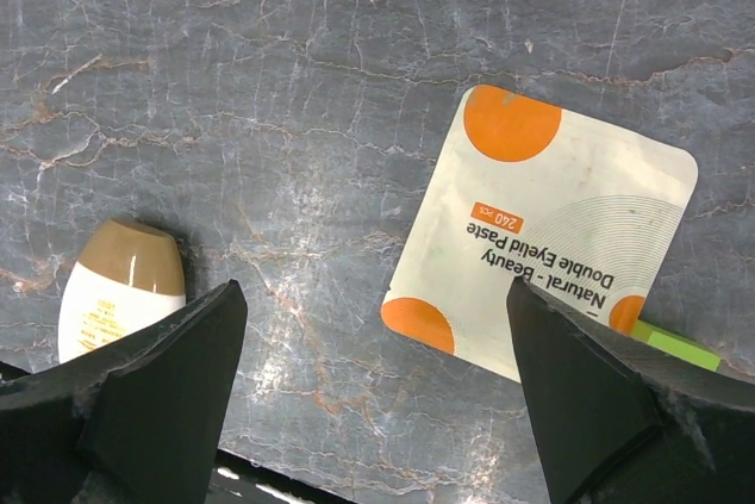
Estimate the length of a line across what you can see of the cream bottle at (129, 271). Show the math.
True size ≈ 6.1 cm
Edge pixels: (62, 301), (178, 251)
Apparent size = √((178 - 62)² + (301 - 251)²) = 126 px
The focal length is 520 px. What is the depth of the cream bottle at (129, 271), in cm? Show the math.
Depth = focal length × true size / apparent size = 520 × 6.1 / 126 = 25.2 cm
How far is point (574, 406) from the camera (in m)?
0.099
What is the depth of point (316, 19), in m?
0.233
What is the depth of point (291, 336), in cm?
24.1
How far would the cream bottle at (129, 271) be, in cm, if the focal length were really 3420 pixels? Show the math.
Depth = focal length × true size / apparent size = 3420 × 6.1 / 126 = 165.6 cm
